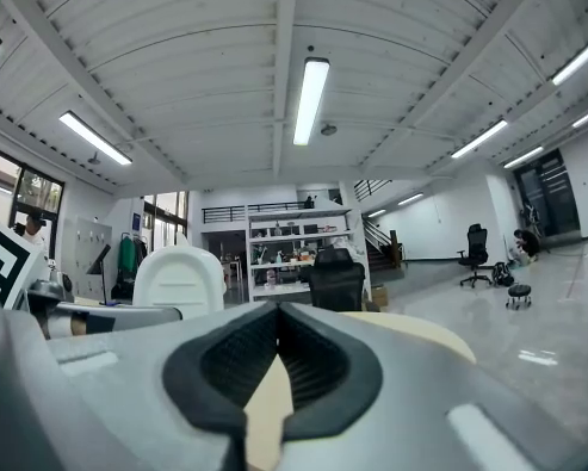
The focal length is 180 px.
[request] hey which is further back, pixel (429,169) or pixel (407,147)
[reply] Pixel (429,169)
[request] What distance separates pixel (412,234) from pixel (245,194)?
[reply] 5.13 meters
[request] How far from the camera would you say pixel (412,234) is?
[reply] 5.07 meters
